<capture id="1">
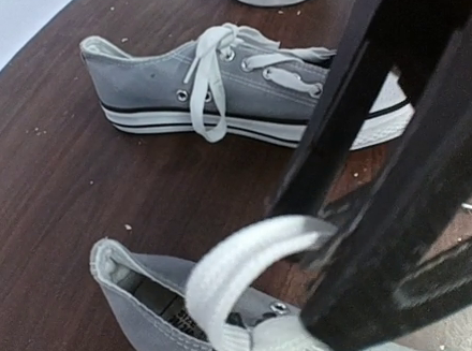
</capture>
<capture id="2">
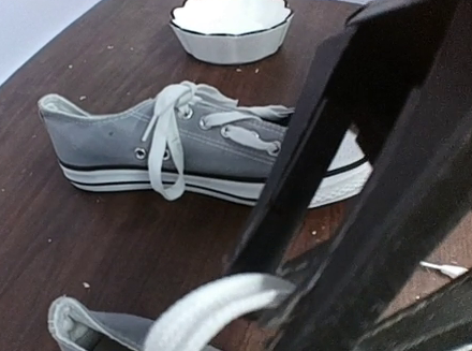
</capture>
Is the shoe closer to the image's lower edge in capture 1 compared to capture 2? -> no
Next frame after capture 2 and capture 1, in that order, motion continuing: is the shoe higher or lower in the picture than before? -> higher
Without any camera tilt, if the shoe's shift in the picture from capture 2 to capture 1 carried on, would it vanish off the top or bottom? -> top
